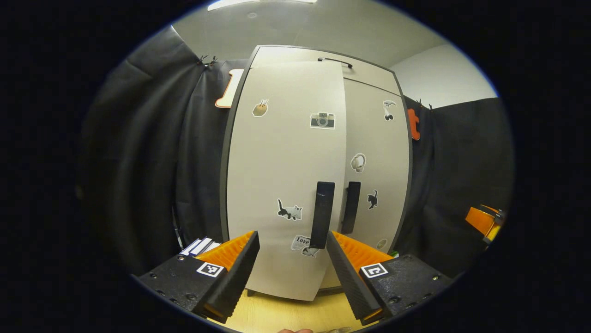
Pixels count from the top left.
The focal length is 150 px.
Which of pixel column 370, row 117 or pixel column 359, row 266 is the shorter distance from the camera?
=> Pixel column 359, row 266.
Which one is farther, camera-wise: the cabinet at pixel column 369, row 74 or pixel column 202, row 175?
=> Pixel column 202, row 175.
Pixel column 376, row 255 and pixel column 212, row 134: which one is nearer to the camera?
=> Pixel column 376, row 255.
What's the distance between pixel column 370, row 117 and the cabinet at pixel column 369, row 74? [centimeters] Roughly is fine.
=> 21 cm.
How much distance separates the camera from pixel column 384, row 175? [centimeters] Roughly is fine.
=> 32 cm.
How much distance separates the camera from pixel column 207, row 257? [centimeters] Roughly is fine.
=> 8 cm.
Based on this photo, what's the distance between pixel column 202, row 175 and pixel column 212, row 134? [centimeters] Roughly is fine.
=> 23 cm.
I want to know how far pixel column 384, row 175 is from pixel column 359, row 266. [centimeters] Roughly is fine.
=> 30 cm.
